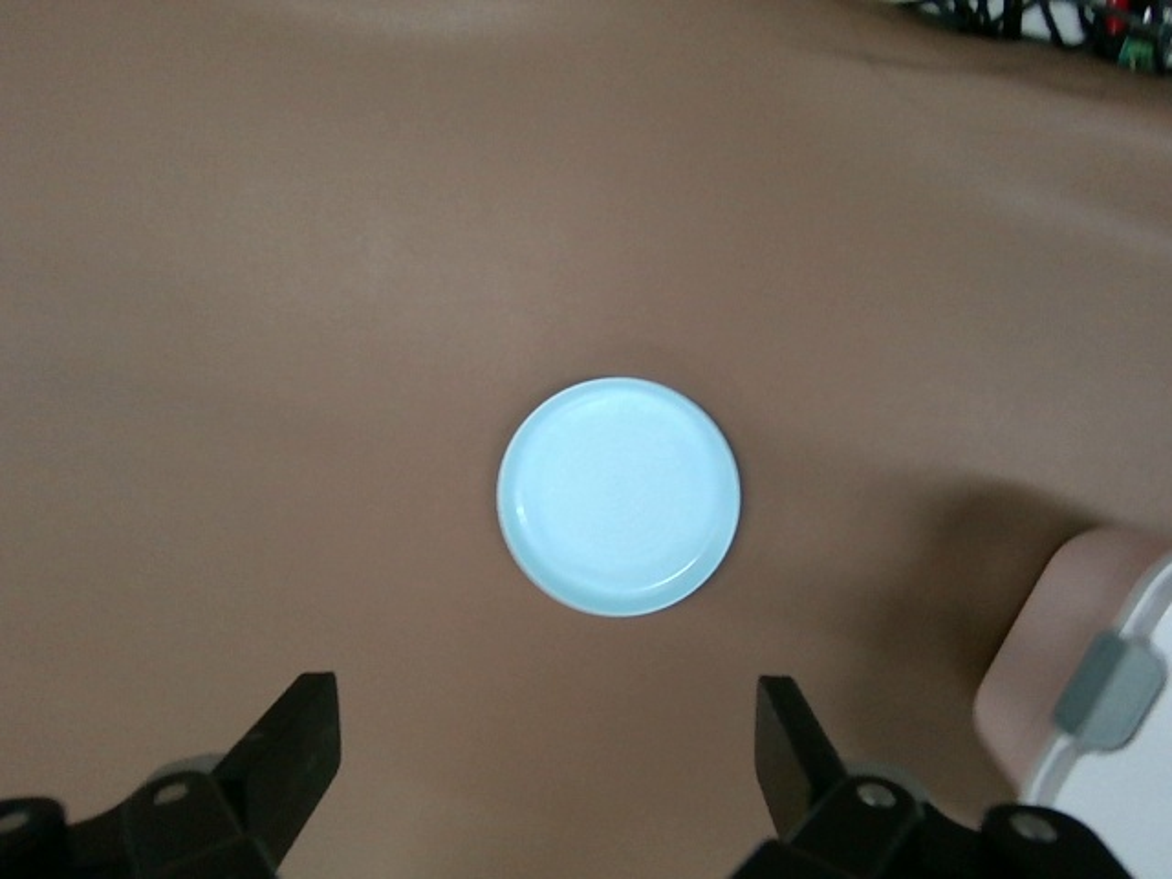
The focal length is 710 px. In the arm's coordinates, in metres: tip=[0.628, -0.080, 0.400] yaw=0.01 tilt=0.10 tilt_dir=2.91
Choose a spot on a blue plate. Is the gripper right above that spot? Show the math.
Blue plate: pixel (619, 497)
Spot straight below the gripper: (627, 492)
Offset right in the image ≈ -0.006 m
Offset up in the image ≈ -0.004 m
Image right, in the arm's axes = (cos(yaw), sin(yaw)) = (cos(0.01), sin(0.01)) = (1.000, 0.010)
Image up, in the arm's axes = (-sin(yaw), cos(yaw)) = (-0.010, 1.000)
Move = offset right × image right + offset up × image up = -0.006 × (1.000, 0.010) + (-0.004) × (-0.010, 1.000) = (-0.006, -0.004) m
Goal = tip + move = (0.628, -0.080) + (-0.006, -0.004) = (0.622, -0.084) m
Length of the move = √((-0.006)² + (-0.004)²) = 0.007 m
Lined up (within 0.02 m)? 0.007 < 0.02, so yes
